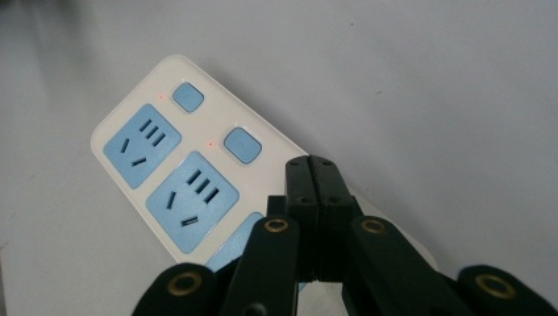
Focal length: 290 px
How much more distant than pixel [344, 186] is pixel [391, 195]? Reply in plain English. It's 5.0 centimeters farther away.
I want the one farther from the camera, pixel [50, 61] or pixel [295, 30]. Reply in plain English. I think pixel [50, 61].
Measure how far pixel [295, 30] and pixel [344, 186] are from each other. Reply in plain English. About 12.9 centimeters apart.
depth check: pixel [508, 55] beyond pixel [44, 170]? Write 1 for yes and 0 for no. 0
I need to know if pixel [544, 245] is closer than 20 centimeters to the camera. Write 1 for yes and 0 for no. 1
